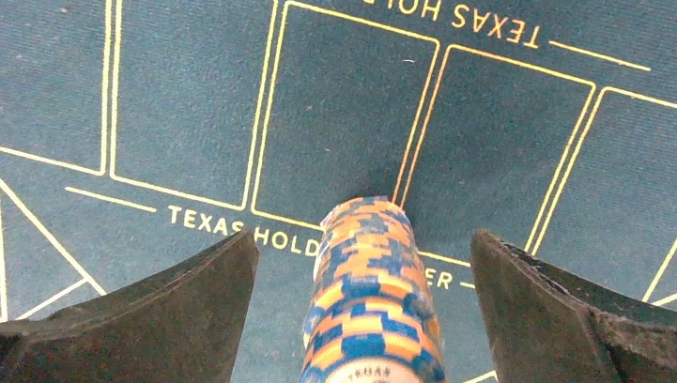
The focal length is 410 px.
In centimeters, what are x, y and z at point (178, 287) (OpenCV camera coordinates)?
(-3.5, 2.1, 9.3)

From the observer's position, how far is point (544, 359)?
8.6 centimetres

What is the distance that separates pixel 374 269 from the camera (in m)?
0.12

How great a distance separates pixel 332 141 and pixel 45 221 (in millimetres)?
140

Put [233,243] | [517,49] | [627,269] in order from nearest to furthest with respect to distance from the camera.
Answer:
[233,243], [517,49], [627,269]

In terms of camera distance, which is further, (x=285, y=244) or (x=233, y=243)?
(x=285, y=244)

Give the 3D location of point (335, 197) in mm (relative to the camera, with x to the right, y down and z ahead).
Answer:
(-1, 3, 176)

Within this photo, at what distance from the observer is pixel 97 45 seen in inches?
6.48

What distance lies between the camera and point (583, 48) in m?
0.15

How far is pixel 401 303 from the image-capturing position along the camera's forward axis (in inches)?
4.39

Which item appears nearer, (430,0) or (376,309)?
(376,309)

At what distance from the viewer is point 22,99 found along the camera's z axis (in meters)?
0.18

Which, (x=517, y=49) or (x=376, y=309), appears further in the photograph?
(x=517, y=49)

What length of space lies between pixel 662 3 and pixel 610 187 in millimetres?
71

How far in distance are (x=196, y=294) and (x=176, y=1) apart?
115mm

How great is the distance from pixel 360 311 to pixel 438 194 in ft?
0.26

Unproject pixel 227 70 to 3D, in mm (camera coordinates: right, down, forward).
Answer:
(-44, -48, 163)

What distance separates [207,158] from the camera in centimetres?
17.6

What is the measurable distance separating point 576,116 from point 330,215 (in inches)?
4.26

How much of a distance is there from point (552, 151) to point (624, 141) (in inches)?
1.13

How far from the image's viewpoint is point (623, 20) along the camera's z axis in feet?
0.46

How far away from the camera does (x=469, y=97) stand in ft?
0.51

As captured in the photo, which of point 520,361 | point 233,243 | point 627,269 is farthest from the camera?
point 627,269
